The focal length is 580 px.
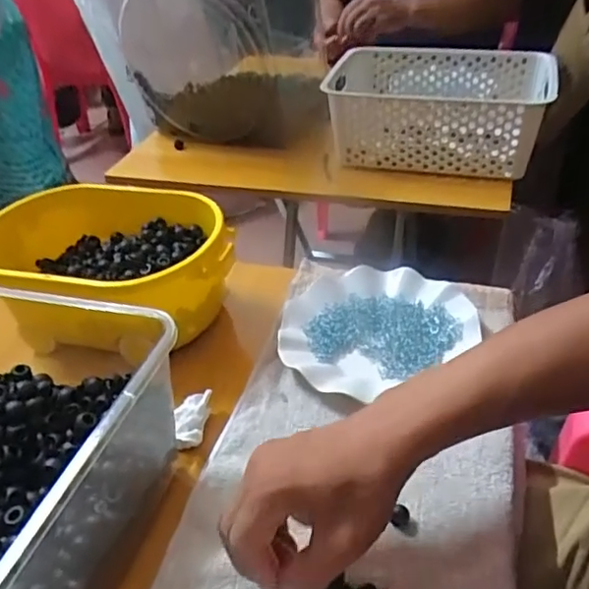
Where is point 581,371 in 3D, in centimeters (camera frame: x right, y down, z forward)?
(18.5, 4.9, 35.8)

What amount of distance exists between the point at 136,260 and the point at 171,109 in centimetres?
47.4

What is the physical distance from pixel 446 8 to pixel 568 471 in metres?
1.05

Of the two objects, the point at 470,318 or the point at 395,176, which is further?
the point at 395,176

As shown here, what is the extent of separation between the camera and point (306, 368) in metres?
0.53

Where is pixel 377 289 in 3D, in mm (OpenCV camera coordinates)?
(87, -4, 600)

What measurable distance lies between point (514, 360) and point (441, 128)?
0.52 m

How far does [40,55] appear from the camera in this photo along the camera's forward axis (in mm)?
2184

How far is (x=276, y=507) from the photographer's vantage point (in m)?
0.30

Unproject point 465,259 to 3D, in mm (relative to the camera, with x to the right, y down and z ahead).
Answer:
(352, -71, 1174)

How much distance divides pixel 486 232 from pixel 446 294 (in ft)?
1.99

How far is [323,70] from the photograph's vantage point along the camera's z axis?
130.2 centimetres

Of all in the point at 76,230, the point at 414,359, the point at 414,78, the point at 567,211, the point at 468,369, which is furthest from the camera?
the point at 567,211

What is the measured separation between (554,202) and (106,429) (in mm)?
1810

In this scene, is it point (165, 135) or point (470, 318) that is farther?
point (165, 135)

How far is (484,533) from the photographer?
38.7cm

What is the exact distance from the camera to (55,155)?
164.4 centimetres

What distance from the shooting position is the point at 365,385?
51.5 cm

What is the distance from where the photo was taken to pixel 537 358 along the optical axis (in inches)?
14.19

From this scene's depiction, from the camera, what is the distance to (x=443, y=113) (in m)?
0.78

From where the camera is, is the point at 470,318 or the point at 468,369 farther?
the point at 470,318

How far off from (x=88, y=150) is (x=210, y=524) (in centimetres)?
227.5

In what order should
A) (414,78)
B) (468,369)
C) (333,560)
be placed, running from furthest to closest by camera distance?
(414,78) > (468,369) > (333,560)
